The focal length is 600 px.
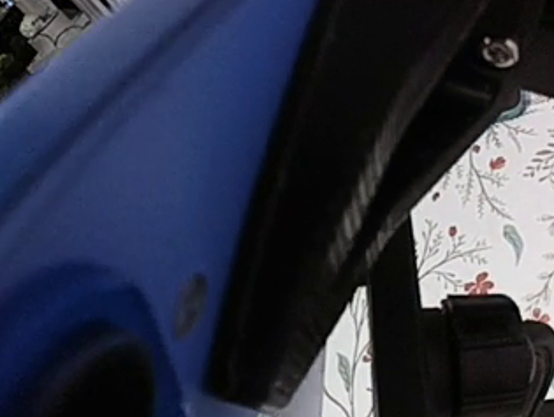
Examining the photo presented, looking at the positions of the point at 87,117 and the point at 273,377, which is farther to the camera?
the point at 273,377

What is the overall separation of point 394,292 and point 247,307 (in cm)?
4.9

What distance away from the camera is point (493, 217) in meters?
0.37

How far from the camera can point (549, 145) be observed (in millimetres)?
378

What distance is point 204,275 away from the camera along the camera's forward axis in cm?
5.3

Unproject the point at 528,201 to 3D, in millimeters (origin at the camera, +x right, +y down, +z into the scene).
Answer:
(161, -4, 362)

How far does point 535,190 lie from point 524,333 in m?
0.30

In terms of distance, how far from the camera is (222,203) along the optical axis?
0.05 metres

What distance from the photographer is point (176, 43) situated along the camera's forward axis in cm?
4.0

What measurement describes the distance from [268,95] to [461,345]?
59 millimetres

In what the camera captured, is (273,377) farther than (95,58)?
Yes

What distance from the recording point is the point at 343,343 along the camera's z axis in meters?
0.38

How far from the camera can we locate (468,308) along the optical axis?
0.317ft

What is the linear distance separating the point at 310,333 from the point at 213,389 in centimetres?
1.2

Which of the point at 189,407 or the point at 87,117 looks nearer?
the point at 87,117

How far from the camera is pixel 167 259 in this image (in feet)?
0.15

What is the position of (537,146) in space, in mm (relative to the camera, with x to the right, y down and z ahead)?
(178, -42, 383)

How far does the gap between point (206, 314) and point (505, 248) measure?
0.33m

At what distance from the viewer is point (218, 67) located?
0.150 feet

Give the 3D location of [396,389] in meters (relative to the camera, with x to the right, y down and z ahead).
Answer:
(0.018, 0.028, 0.088)
